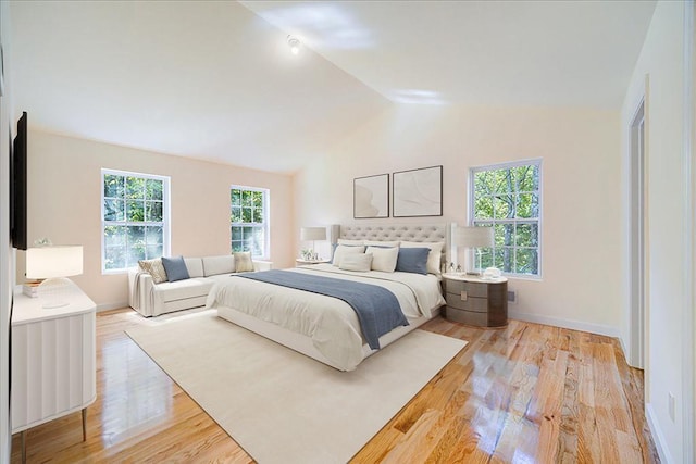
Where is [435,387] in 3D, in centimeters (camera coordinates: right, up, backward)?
(67, -119, -224)

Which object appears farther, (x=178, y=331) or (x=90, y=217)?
(x=90, y=217)

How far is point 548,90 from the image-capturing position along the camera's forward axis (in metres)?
2.92

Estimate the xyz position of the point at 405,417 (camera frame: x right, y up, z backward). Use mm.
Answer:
(367, -1197, -1881)

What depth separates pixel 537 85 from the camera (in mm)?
2840

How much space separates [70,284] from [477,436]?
3.26 metres

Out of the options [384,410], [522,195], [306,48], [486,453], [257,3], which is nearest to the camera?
[486,453]

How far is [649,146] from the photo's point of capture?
1.83 m

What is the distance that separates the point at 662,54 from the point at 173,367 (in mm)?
3991

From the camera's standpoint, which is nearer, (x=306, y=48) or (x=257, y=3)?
(x=257, y=3)

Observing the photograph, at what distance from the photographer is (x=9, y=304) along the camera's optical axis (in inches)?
61.1

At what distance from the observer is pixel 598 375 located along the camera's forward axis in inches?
94.3

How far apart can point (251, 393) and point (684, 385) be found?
2.37 meters

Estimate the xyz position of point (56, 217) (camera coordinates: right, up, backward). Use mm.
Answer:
(-3858, 187, -3861)

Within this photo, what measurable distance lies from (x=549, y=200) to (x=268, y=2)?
3.70 metres

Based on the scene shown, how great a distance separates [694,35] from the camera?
1.19m

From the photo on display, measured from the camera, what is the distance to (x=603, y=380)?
2312 mm

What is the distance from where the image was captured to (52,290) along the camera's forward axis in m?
2.12

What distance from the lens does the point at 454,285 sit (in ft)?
12.4

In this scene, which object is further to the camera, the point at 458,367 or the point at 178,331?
the point at 178,331

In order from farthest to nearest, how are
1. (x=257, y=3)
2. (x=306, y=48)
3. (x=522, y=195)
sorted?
(x=522, y=195)
(x=306, y=48)
(x=257, y=3)

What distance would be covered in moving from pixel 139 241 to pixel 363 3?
470cm

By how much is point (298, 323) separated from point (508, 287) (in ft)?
9.40
